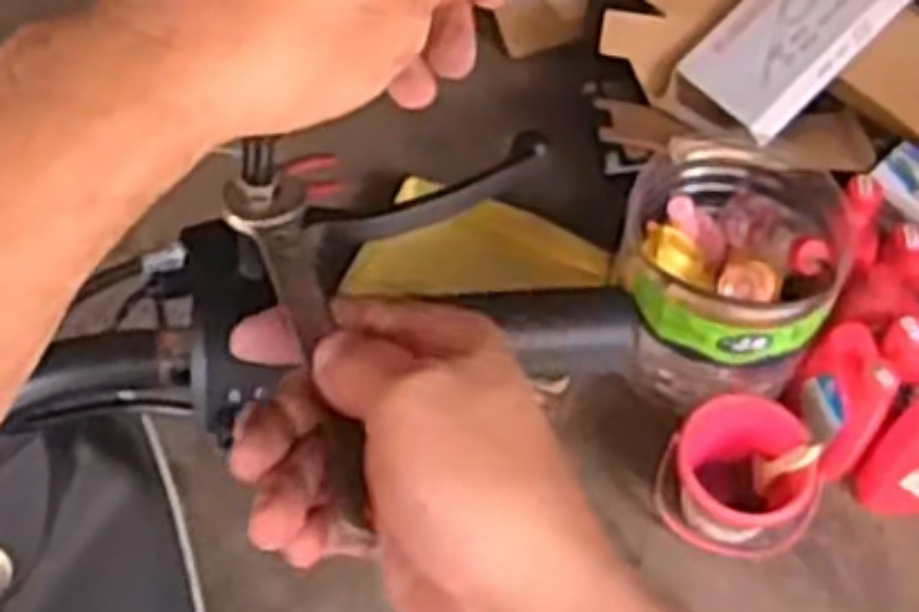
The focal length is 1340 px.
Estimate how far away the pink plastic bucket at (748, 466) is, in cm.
154.0
